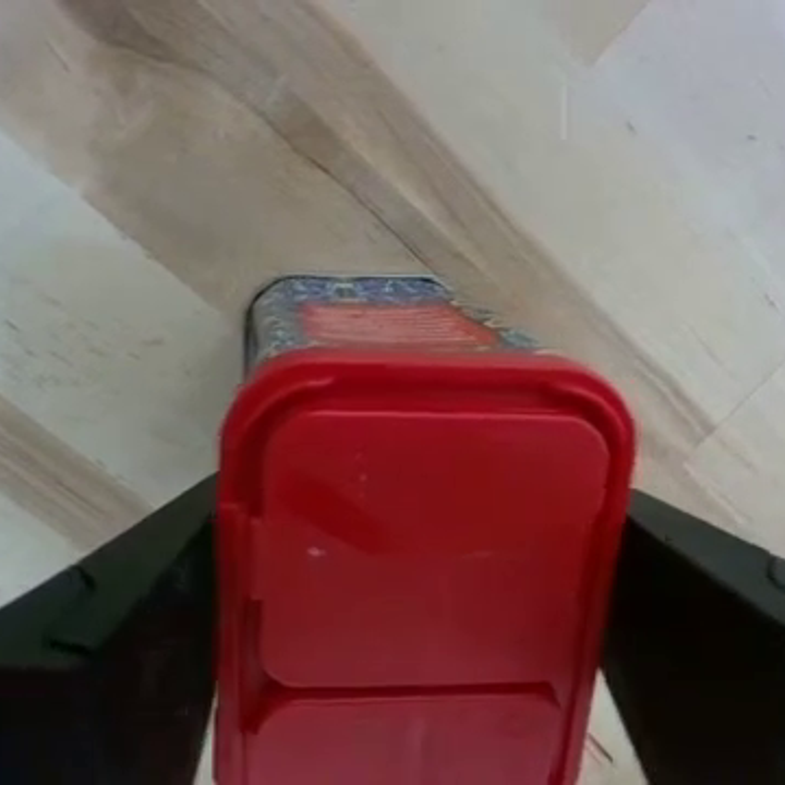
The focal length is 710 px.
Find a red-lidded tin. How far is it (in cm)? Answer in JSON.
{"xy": [426, 443], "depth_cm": 7.5}
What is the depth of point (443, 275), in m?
0.153
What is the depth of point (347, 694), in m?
0.084
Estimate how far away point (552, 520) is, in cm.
8.0
